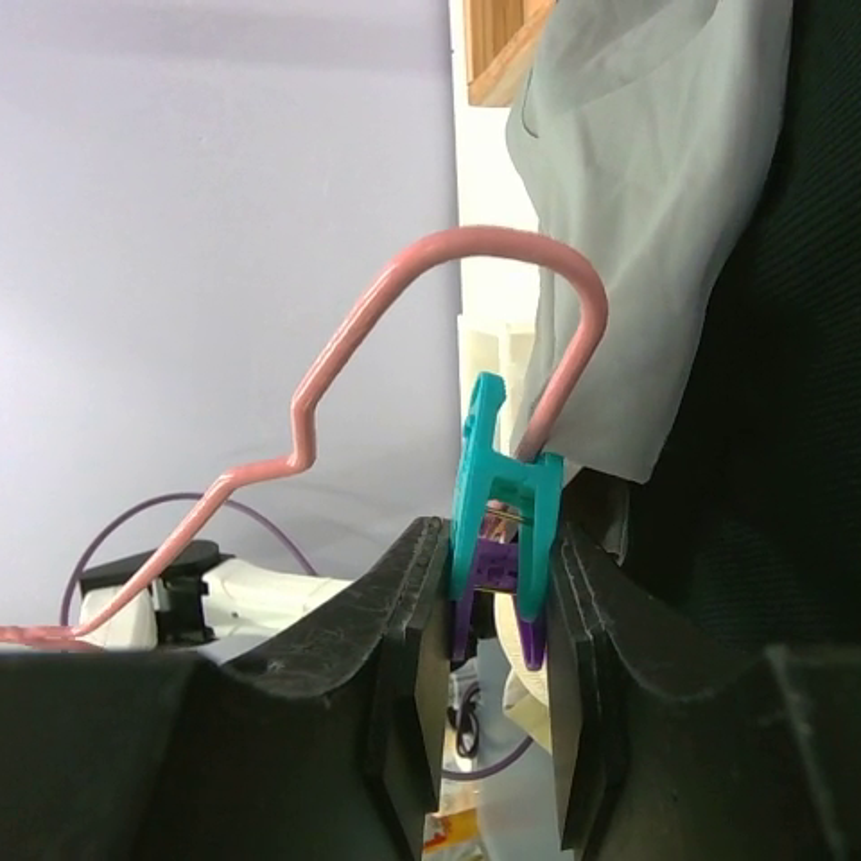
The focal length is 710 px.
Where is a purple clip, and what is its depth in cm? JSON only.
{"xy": [495, 560], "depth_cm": 12.7}
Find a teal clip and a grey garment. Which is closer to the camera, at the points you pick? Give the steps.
Teal clip: at (528, 488), depth ≈ 12.9 cm
Grey garment: at (643, 126), depth ≈ 17.7 cm
Depths: 12.9 < 17.7
Closer: teal clip
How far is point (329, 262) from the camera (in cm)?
83.6
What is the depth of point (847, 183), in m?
0.123
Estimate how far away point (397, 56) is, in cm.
81.7
